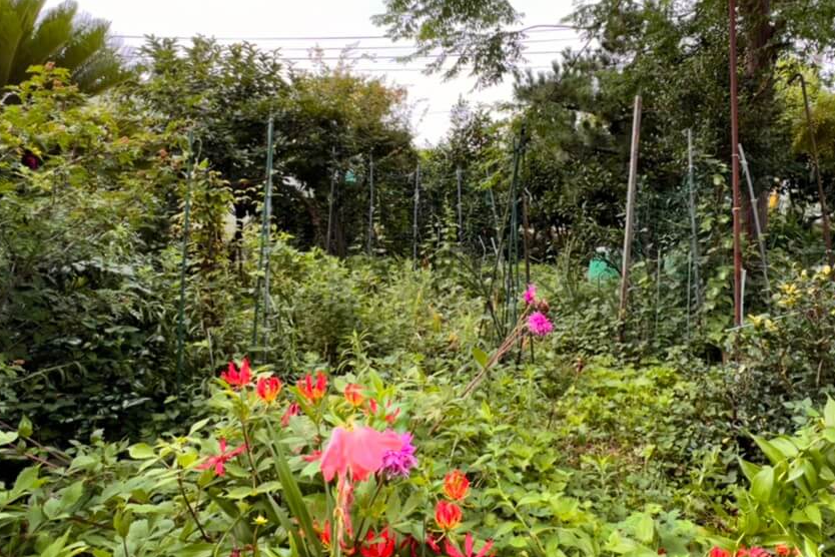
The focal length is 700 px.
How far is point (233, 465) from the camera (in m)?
1.859
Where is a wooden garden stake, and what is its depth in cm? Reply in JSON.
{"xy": [630, 210], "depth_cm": 487.4}
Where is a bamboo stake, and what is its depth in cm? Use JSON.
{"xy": [735, 140], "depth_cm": 398.4}
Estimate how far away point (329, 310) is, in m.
4.092
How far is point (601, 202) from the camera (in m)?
7.217
